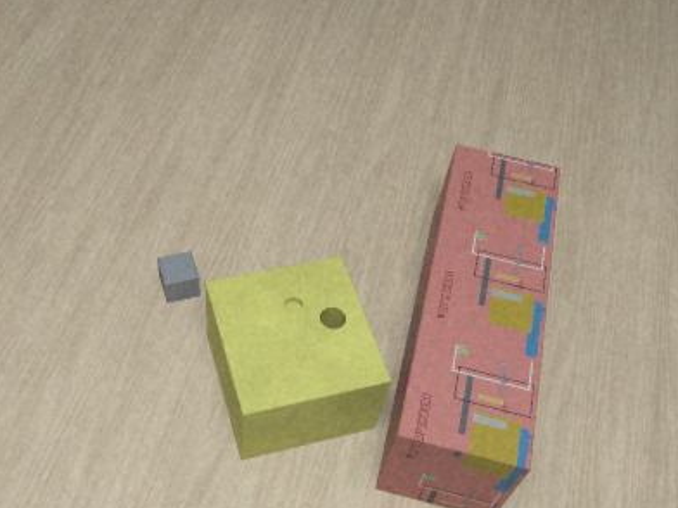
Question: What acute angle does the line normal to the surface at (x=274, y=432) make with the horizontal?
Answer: 0 deg

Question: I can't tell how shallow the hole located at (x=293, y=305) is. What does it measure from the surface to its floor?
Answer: 0.5 cm

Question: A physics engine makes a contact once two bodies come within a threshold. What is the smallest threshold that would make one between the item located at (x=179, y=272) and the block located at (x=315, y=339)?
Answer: 3.4 cm

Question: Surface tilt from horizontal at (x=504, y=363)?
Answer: 0 deg

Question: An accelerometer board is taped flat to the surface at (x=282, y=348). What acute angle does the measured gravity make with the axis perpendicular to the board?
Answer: 0 deg

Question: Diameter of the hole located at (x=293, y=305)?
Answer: 1.2 cm

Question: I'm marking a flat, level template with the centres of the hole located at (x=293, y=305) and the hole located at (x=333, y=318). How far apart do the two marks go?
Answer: 2.6 cm

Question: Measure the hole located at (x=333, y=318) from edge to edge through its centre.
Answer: 1.7 cm

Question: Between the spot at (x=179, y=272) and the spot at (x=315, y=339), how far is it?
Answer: 12.7 cm

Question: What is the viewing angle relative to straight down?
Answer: 38 deg

